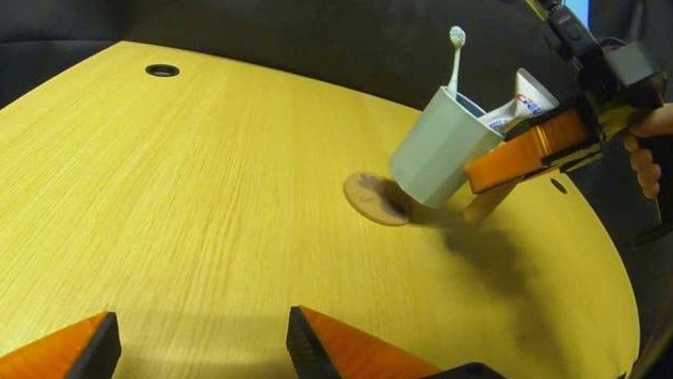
Query: The spot at pixel [27, 362] further away than the spot at pixel [423, 211]?
A. Yes
B. No
Result: B
Query: The spot at pixel [137, 110] further away than the spot at pixel [77, 166]?
A. No
B. Yes
Result: B
Query: The spot at pixel [13, 279] further away than the spot at pixel [42, 209]?
A. Yes
B. No
Result: B
Query: Estimate, in the real 3D scene, the distance from the spot at pixel [81, 334] to the spot at pixel [423, 211].
A. 11.3cm
B. 6.6cm
C. 33.2cm
D. 19.4cm
Result: C
Query: In this image, is the spot at pixel [81, 334] over 5cm away from the camera?
A. No
B. Yes
Result: B
